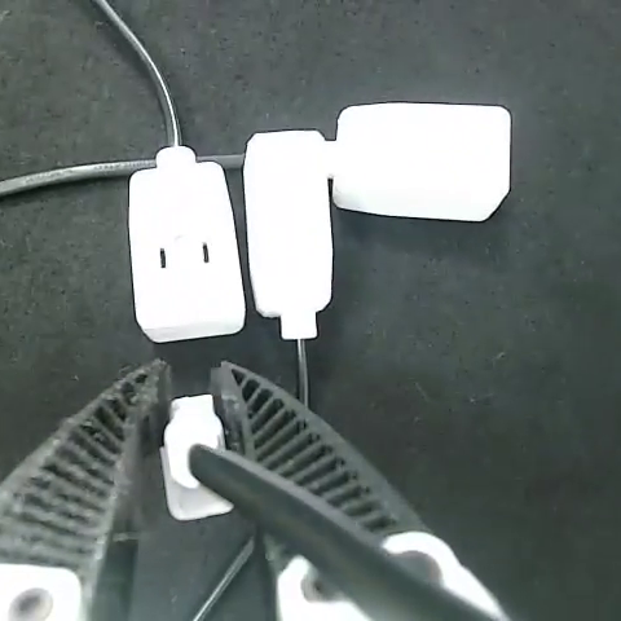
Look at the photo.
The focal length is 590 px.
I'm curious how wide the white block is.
About 23mm
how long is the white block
About 57mm
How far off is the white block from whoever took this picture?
About 156mm
